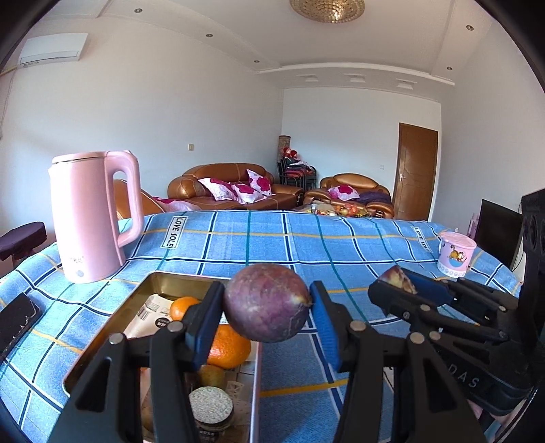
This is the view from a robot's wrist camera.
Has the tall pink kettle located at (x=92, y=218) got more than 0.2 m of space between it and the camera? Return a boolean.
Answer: True
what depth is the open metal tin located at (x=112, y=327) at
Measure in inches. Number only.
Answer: 5.8
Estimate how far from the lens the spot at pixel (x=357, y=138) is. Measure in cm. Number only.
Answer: 360.9
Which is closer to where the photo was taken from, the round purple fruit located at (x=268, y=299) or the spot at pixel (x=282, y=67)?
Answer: round purple fruit located at (x=268, y=299)
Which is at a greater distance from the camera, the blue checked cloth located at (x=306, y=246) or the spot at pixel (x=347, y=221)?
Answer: spot at pixel (x=347, y=221)
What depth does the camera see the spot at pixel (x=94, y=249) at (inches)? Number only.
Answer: 10.0
